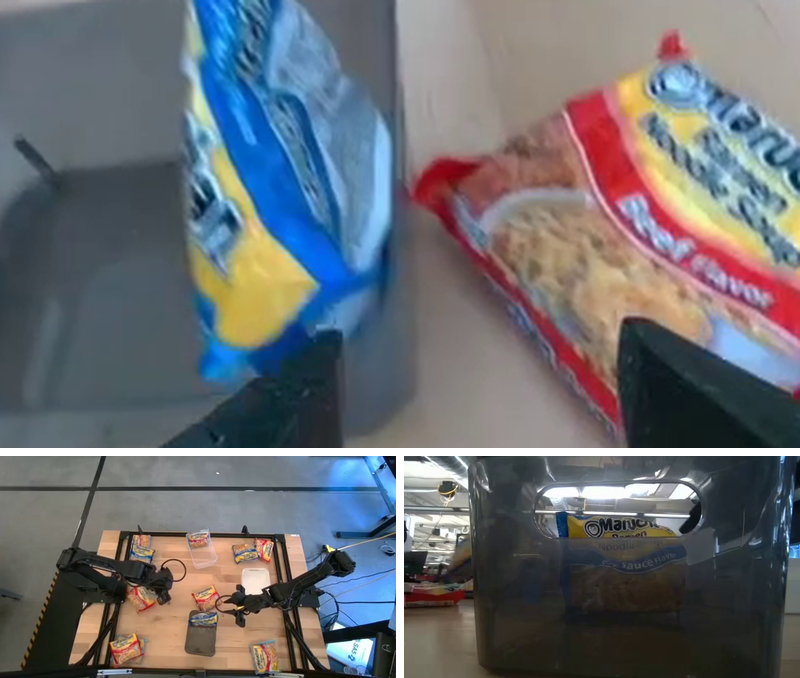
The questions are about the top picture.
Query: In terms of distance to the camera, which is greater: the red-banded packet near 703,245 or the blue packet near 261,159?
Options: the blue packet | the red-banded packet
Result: the red-banded packet
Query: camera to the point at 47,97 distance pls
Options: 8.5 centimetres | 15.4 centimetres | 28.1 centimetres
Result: 28.1 centimetres
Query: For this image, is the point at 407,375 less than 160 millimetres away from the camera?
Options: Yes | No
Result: No
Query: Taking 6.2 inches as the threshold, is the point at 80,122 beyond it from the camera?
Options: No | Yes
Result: Yes
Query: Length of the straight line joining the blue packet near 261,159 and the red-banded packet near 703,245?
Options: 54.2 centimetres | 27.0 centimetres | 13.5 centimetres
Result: 13.5 centimetres
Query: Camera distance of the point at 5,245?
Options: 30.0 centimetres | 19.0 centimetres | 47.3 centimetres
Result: 30.0 centimetres
